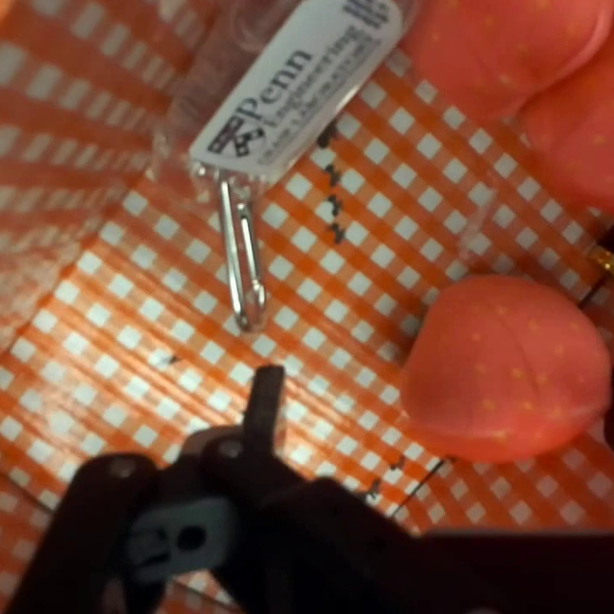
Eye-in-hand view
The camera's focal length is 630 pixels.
Question: Edge to edge, how wide is the red-orange fruit? Answer in millimeters. No need to be exact.
Answer: 49 millimetres or so.

Question: Could you estimate how far the red-orange fruit is from the camera? Answer in millimeters. No need to be exact.
Answer: The depth is 146 millimetres.

